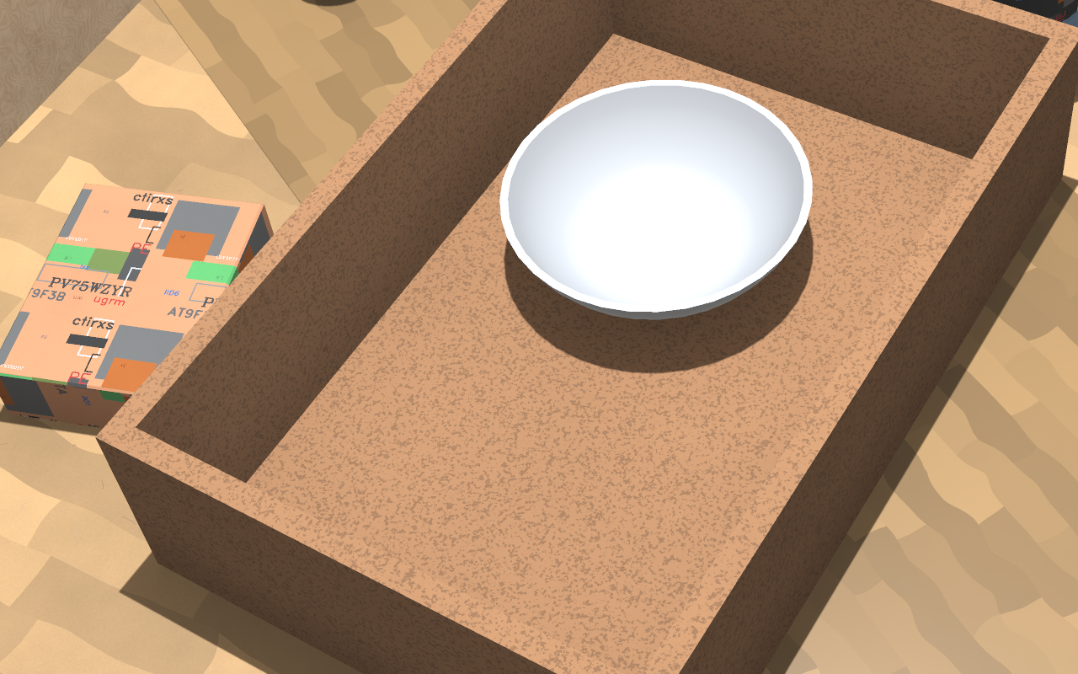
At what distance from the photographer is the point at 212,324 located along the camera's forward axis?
62.6cm

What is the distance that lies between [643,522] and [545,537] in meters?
0.03

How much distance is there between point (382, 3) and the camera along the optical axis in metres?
0.83

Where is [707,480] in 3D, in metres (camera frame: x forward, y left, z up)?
(0.655, -0.057, -0.049)

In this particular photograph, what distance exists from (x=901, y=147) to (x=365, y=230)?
21.1 centimetres

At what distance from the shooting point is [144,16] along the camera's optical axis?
0.84 metres

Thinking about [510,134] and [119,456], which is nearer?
[119,456]

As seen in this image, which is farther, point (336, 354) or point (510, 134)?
point (510, 134)

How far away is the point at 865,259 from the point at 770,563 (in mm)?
174

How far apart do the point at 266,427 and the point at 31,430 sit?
95mm

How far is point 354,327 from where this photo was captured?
0.70 m

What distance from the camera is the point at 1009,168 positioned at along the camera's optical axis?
646 mm

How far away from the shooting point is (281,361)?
665mm

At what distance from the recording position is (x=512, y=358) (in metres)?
0.70

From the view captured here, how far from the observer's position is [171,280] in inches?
27.81

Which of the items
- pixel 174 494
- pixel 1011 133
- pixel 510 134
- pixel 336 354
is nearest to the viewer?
pixel 174 494

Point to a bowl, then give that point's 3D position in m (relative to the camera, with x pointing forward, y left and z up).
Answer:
(656, 198), at (0.731, -0.044, 0.052)

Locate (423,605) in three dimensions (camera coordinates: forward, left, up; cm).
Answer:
(55.3, 3.3, -7.7)
